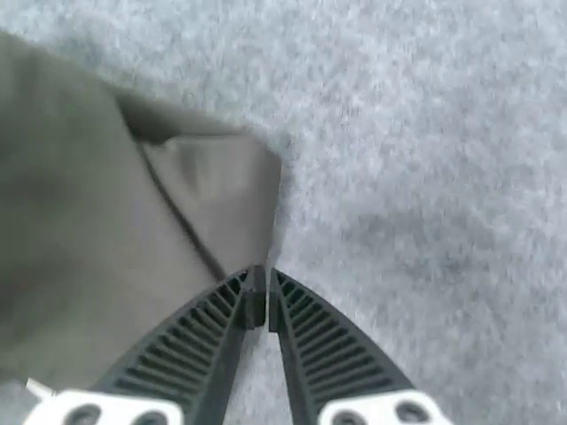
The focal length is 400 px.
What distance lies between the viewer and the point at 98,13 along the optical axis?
0.678ft

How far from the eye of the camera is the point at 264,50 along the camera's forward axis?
0.215 m

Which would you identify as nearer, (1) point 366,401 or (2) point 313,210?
(1) point 366,401

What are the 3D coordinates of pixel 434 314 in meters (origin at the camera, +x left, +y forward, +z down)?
(-0.078, 0.218, 0.056)

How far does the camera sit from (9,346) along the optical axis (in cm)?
17.9

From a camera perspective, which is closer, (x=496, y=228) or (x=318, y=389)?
(x=318, y=389)

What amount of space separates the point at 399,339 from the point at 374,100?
0.131 meters

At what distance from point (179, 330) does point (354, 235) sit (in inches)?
5.31

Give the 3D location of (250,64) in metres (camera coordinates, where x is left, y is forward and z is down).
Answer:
(0.022, 0.214, -0.080)

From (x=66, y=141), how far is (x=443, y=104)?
19.5cm

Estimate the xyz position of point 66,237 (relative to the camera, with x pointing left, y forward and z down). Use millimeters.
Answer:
(109, 194, 12)

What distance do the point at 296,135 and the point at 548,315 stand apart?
174mm

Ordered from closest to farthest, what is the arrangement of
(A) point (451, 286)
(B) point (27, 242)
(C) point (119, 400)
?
(C) point (119, 400), (B) point (27, 242), (A) point (451, 286)

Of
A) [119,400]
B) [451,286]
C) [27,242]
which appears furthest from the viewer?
[451,286]

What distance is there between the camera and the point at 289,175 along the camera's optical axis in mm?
213

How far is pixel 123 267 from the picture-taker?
19.5 centimetres

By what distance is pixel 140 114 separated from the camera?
203mm

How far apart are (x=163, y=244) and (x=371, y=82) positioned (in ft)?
0.460

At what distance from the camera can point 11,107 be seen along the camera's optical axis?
16.9 cm

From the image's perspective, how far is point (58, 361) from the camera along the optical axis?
0.605 ft

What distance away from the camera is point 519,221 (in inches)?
8.89

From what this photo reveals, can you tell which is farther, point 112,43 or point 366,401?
point 112,43

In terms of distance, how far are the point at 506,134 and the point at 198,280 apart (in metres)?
0.187
